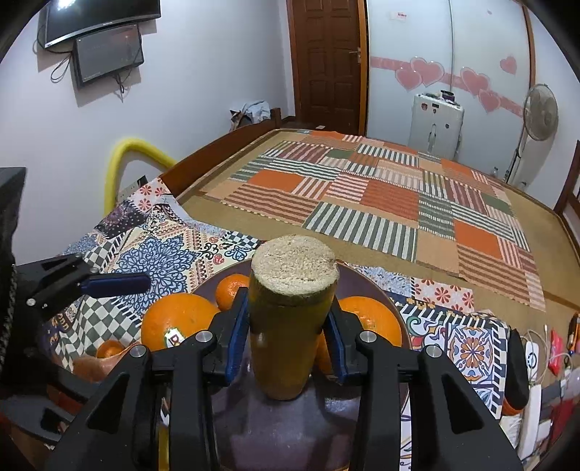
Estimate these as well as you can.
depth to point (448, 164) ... 821 mm.
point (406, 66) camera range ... 1143 mm.
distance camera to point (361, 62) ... 1272 mm.
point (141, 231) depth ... 315 mm.
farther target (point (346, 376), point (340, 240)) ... Point (340, 240).
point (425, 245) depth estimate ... 482 mm.
